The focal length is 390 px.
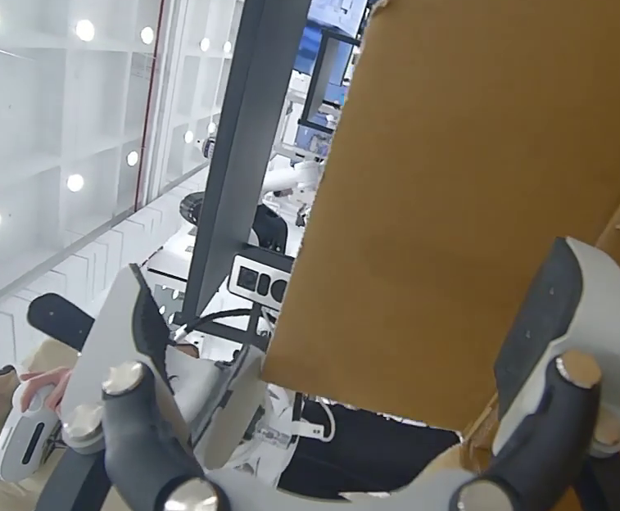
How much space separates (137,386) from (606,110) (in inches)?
6.75

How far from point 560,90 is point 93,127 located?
17.446ft

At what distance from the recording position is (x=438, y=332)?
187mm

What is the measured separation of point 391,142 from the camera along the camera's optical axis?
154 mm

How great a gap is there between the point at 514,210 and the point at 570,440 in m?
0.115

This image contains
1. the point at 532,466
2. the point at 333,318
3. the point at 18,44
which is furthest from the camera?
the point at 18,44

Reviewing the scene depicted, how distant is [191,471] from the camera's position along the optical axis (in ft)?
0.228

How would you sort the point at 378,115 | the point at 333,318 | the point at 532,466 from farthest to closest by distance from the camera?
1. the point at 333,318
2. the point at 378,115
3. the point at 532,466

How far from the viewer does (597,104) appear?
0.434ft

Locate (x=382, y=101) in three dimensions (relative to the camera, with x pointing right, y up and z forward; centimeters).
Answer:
(2.7, 5.9, 14.8)

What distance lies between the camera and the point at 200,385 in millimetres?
250

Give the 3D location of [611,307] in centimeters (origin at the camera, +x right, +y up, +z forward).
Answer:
(5.8, -1.1, 7.2)

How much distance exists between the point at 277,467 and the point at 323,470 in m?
0.480

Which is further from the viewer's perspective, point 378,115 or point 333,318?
point 333,318

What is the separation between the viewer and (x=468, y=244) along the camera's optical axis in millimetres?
166

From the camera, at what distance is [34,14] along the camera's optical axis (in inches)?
141.02

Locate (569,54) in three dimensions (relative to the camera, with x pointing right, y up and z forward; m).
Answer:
(0.094, 0.073, 0.128)

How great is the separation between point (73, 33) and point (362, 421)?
4.733 m

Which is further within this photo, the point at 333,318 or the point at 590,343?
the point at 333,318

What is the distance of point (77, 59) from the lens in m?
4.112

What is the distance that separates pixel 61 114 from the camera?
422.5 cm

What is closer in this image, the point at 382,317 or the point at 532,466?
the point at 532,466

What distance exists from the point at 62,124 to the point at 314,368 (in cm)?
500.2
